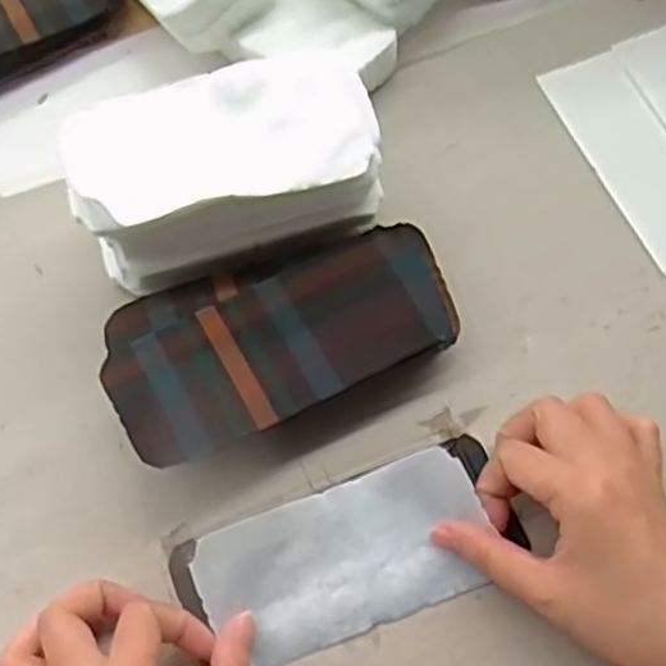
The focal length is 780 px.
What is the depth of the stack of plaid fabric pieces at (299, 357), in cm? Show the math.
Edge pixels: (110, 402), (436, 263)
Actual span: about 18.4 cm
Span in pixels = sqrt((436 - 110)^2 + (402 - 263)^2) = 354 px
Distance = focal length * actual span / span in pixels = 780 * 18.4 / 354 = 40.5 cm
